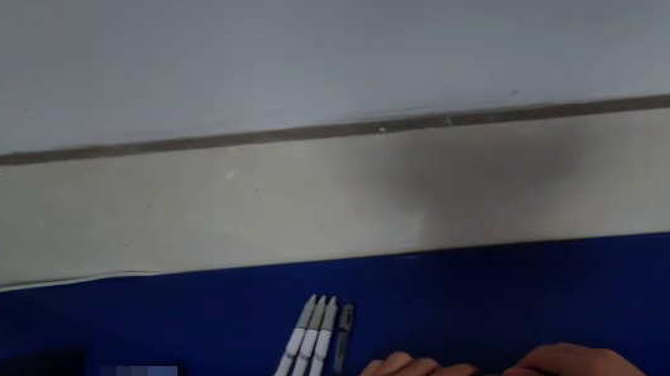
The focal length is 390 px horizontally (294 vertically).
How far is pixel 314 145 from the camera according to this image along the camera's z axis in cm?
36.6

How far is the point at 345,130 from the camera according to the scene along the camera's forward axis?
35.9 cm

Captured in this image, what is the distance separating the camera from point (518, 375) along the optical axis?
0.731 ft

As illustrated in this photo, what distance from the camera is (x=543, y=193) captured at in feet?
1.193

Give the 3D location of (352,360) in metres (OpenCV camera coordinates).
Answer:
(0.009, 0.202, 0.328)

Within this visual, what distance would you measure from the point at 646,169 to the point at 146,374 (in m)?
0.522

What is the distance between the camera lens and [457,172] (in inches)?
14.25

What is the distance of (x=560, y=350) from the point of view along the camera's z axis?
0.222 m

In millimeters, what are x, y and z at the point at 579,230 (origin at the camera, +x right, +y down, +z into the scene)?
(262, 50, 385)

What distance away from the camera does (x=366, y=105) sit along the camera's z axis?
1.168ft

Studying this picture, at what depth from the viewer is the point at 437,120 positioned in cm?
34.5

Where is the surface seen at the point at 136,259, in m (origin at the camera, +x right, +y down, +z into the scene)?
(-0.212, 0.108, 0.488)

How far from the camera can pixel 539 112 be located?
32.9cm
